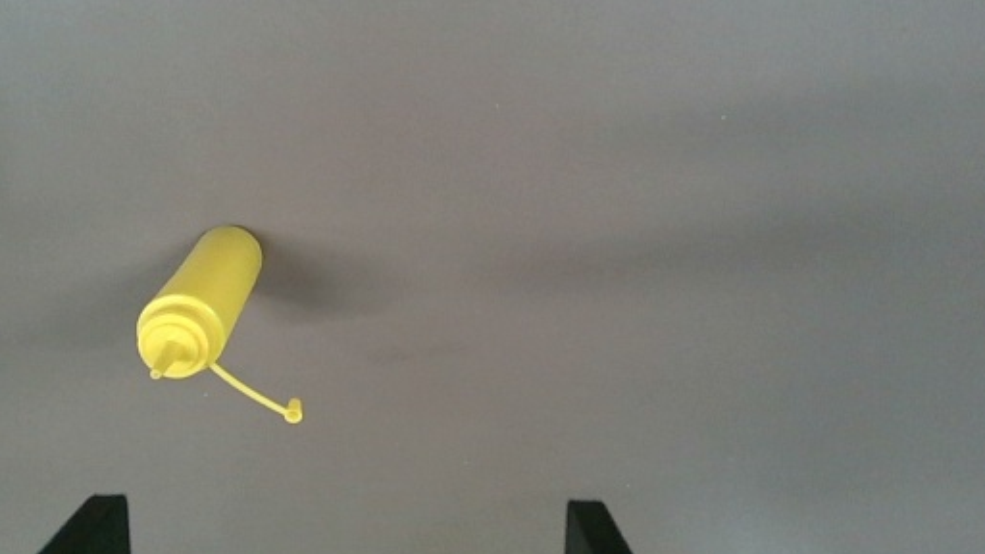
How far does the hand have to reach forward to get level with the yellow squeeze bottle? A rough figure will do.
23 cm
How far is the yellow squeeze bottle displaced sideways from the gripper fingers? A rough figure will do.
left 10 cm
